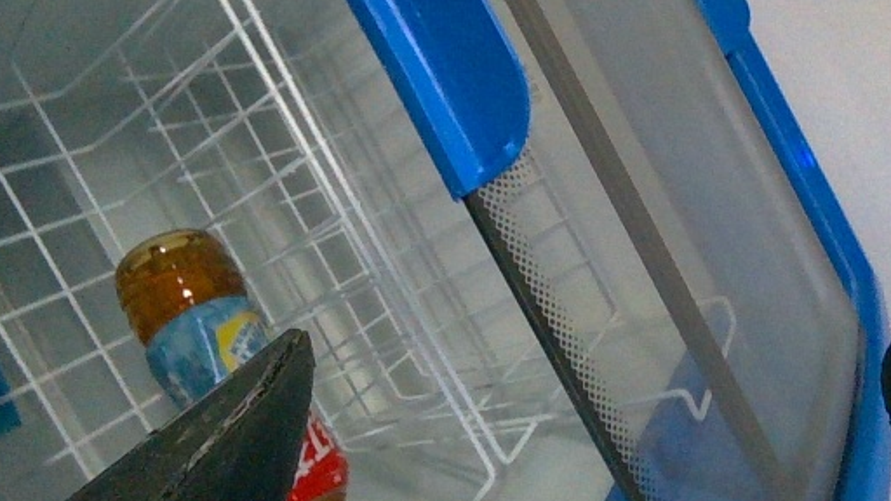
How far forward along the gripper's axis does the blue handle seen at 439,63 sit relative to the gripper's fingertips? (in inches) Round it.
5
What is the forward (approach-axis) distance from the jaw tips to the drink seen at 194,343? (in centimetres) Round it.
20
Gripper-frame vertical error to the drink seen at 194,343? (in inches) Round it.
down: 7
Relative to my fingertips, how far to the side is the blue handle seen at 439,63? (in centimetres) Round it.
left: 4
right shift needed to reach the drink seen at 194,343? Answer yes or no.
no
